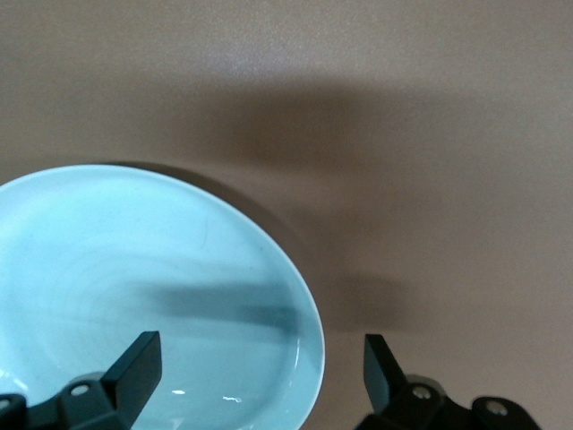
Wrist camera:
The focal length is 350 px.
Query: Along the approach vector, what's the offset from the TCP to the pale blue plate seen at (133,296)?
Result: Roughly 1.3cm.
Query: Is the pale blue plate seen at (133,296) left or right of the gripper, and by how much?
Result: Left by 6.7cm.
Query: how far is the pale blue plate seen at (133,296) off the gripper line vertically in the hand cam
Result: Up by 1.8cm.
